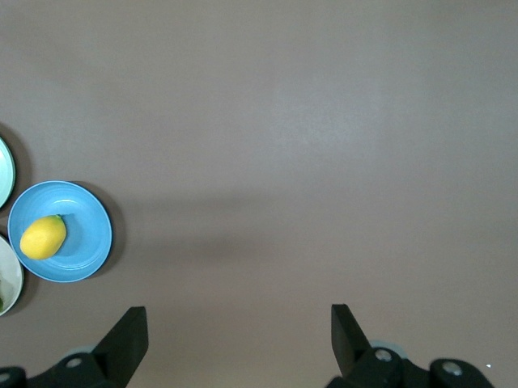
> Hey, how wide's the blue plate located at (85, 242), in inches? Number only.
8.1
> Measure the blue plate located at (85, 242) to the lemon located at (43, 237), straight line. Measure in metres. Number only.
0.073
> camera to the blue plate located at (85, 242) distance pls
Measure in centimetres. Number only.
61.6
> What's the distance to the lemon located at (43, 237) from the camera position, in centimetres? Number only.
56.2
